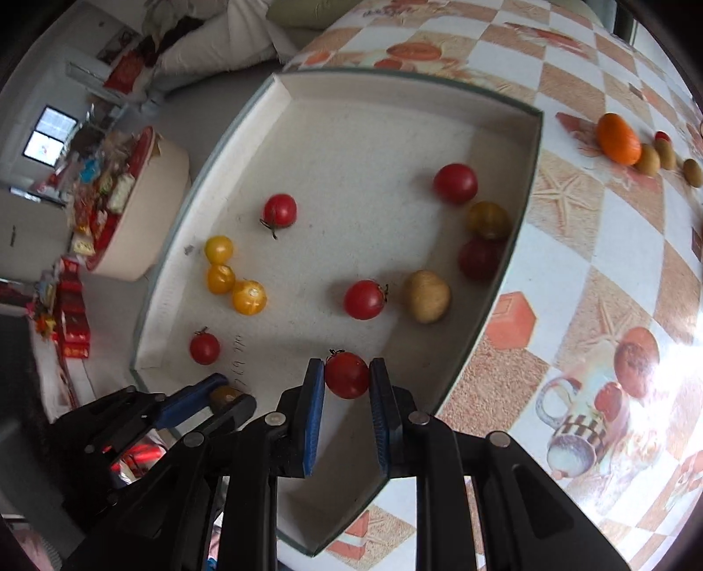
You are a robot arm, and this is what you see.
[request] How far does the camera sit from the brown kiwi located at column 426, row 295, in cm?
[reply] about 11.5 cm
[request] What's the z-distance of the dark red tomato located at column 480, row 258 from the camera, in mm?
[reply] about 116 mm
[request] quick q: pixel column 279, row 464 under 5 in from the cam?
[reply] yes
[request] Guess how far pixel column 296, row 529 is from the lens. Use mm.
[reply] about 122 mm
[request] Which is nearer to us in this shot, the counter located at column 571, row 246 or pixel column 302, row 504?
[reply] the counter located at column 571, row 246
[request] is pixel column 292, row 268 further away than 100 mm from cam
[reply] yes
